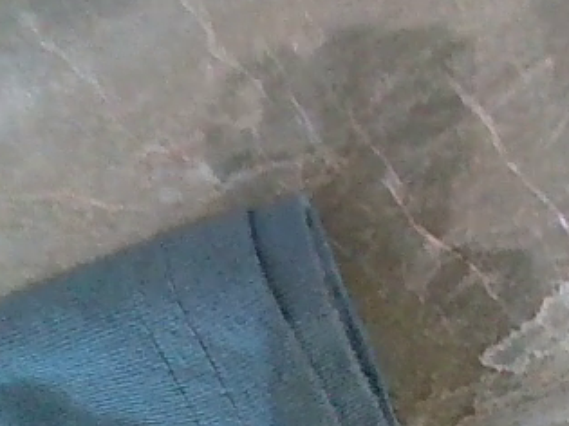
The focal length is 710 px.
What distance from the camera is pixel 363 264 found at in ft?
0.327

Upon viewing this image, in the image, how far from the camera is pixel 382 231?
99mm

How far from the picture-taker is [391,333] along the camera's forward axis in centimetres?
10.0

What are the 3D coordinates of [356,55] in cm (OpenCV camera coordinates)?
(1.0, -2.1, 9.6)

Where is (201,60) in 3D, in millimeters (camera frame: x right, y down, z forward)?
(-11, -20, 98)

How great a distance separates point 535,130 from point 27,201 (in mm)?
72

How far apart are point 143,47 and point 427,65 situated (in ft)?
0.126

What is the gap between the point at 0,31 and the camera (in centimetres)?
10.0

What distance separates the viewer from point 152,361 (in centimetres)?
9.7

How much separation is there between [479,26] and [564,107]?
0.016m

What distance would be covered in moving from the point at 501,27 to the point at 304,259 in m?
0.040

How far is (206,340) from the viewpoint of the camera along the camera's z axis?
9.6 centimetres

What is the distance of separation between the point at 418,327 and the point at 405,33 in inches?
1.60

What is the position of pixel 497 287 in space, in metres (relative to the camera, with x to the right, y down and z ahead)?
(0.030, 0.011, 0.098)

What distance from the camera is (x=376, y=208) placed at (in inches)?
3.87

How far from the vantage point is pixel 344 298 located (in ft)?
0.314

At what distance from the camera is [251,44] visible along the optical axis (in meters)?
0.097

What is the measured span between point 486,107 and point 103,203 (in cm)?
5.5
